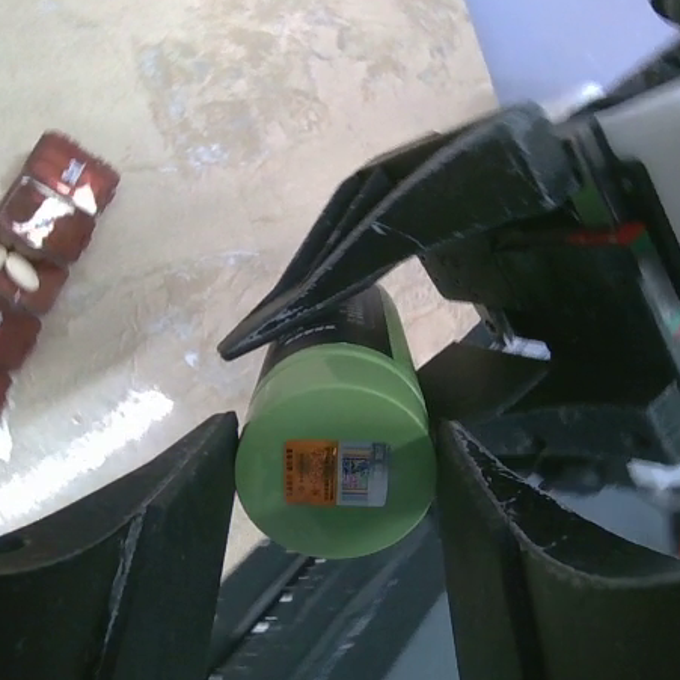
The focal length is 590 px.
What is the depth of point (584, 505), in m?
0.663
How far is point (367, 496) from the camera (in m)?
0.142
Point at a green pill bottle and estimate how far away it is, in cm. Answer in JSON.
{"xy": [336, 456], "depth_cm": 13.9}
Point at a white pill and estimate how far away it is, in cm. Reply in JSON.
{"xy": [21, 273], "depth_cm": 27.8}
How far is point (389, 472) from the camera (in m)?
0.140
